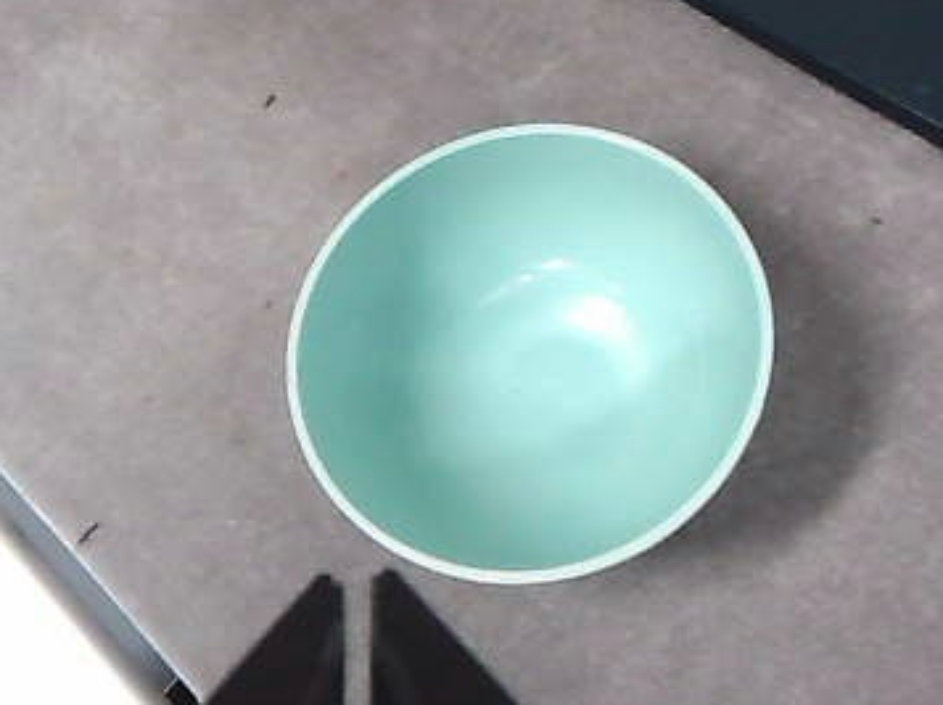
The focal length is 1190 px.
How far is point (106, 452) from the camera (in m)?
0.382
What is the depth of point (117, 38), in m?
0.446
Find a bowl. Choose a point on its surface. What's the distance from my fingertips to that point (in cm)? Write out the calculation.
Where the fingertips would meet: pixel (360, 612), depth ≈ 12.3 cm
Bowl: pixel (532, 331), depth ≈ 35.1 cm
Forward = object depth − fingertip depth = 35.1 − 12.3 = 22.8 cm
Right of the fingertips ≈ 5.2 cm
Down from the fingertips ≈ -2.8 cm
Distance = √(forward² + right² + down²) = √(22.8² + 5.2² + (-2.8)²) = 23.6 cm
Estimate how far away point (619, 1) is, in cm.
38.2
